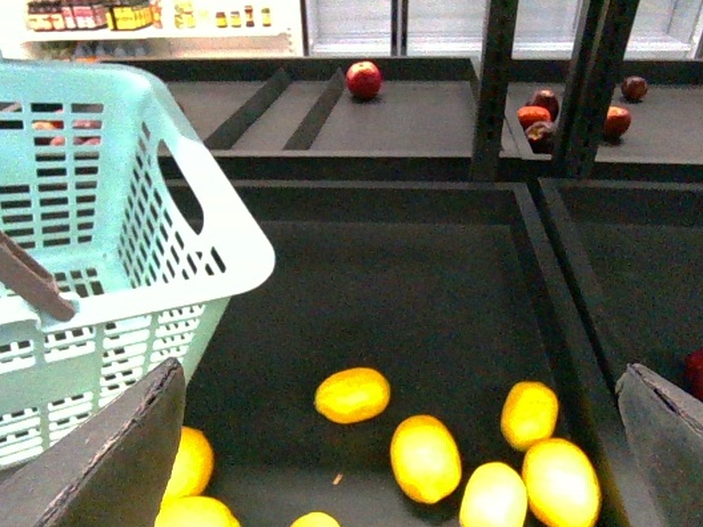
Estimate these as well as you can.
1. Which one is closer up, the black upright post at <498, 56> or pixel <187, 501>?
Pixel <187, 501>
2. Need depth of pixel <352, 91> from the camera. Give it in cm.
Roughly 147.9 cm
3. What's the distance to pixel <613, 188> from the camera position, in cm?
Roughly 86.9 cm
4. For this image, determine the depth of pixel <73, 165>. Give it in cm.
Roughly 47.0 cm
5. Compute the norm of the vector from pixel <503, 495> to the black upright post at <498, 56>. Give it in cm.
Roughly 64.1 cm
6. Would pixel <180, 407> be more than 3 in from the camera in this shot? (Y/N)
Y
